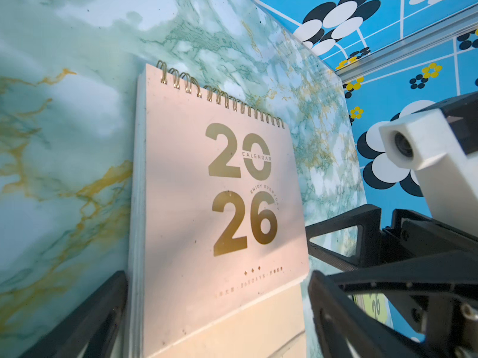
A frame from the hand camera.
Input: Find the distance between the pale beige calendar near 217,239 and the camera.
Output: 5.0 inches
